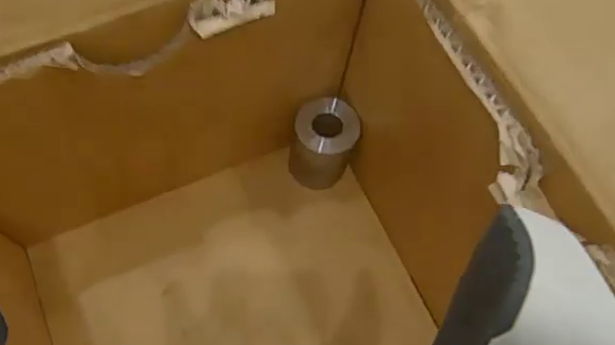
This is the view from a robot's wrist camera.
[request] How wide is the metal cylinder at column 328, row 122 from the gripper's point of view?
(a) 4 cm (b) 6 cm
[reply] a
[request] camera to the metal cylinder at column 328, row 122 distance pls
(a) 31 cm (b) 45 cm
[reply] a
